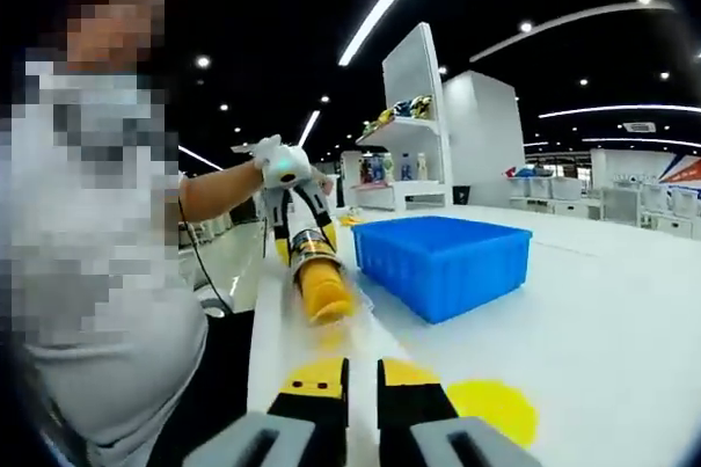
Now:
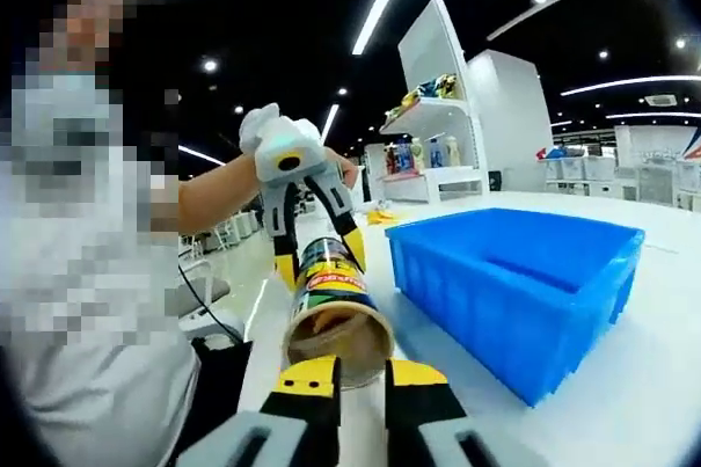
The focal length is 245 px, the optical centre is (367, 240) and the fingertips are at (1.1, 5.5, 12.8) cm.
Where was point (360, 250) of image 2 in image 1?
[333, 237]
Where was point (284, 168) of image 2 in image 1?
[284, 180]
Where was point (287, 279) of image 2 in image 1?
[284, 256]
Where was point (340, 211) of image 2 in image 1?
[320, 210]
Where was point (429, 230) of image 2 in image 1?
[386, 229]
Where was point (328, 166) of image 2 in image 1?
[312, 180]
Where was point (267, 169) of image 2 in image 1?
[272, 180]
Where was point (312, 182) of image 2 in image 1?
[300, 189]
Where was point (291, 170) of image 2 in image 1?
[288, 182]
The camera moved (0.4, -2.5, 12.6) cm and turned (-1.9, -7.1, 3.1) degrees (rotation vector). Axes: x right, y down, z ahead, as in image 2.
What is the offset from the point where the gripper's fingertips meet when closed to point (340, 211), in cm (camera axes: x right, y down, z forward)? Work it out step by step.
In image 1: (320, 210)
Lens distortion: too large to triangulate
Depth ≈ 26.6 cm
Right of the camera = (x - centre x) × depth / focal length = (340 - 367) × 26.6 / 245 = -2.9 cm
Down from the camera = (y - centre y) × depth / focal length = (211 - 240) × 26.6 / 245 = -3.1 cm
Offset = (right, down, depth) - fingertips = (-2.9, -3.1, 26.6) - (1.1, 5.5, 12.8) = (-4.0, -8.6, 13.8) cm
If I closed now, would that point be between the fingertips? no
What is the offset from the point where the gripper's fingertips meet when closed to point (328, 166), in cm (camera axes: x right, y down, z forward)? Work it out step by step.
In image 1: (312, 180)
Lens distortion: too large to triangulate
Depth ≈ 26.8 cm
Right of the camera ≈ -4.5 cm
Down from the camera ≈ -8.5 cm
Offset = (right, down, depth) - fingertips = (-4.5, -8.5, 26.8) - (1.1, 5.5, 12.8) = (-5.6, -14.0, 14.0) cm
If I closed now, would that point be between the fingertips? no
